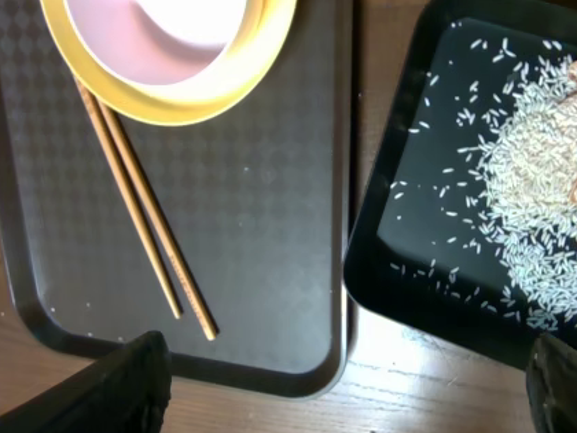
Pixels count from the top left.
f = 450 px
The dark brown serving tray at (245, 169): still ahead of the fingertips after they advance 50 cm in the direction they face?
No.

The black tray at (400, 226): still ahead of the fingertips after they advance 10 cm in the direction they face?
Yes.

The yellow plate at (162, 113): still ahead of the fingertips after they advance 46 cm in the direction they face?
No.

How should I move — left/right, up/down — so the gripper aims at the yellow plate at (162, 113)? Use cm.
Left by 12.4 cm, then up by 0.5 cm.

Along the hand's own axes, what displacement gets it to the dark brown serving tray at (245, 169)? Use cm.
Left by 7.0 cm, then down by 3.3 cm, then forward by 22.2 cm.

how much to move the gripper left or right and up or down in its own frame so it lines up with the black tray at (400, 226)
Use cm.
Right by 3.6 cm, then down by 6.0 cm.

